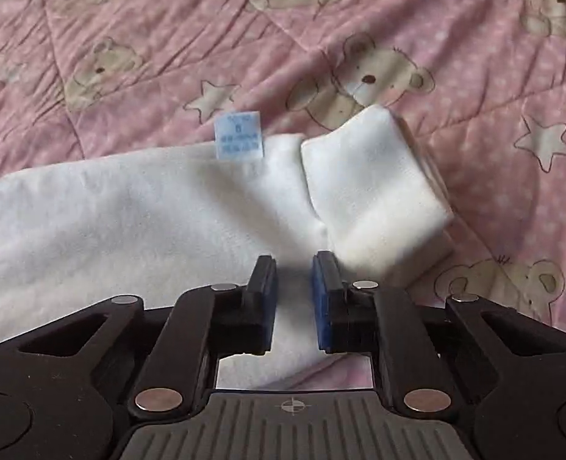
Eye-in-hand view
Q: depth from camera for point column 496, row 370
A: 0.064 metres
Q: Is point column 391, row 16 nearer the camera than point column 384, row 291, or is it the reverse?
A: point column 384, row 291
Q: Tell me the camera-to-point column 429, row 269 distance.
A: 0.160 metres
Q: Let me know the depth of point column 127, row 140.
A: 0.223 metres
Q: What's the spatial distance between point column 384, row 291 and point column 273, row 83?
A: 0.141 metres
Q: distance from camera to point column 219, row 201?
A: 0.160 metres
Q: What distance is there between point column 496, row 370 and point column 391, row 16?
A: 0.203 metres
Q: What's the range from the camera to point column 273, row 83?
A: 0.208 metres
